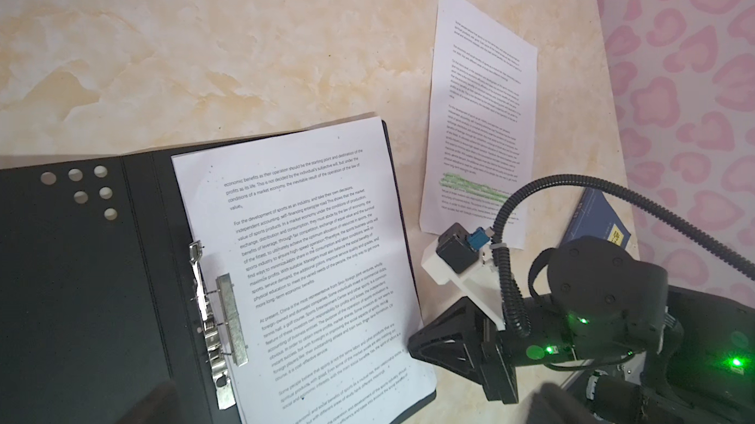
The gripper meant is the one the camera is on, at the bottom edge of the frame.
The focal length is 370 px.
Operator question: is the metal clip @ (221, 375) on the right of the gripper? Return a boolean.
false
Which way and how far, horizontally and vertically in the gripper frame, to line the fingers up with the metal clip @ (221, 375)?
left by 4.3 inches; down by 6.8 inches
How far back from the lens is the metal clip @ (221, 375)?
11.9 inches
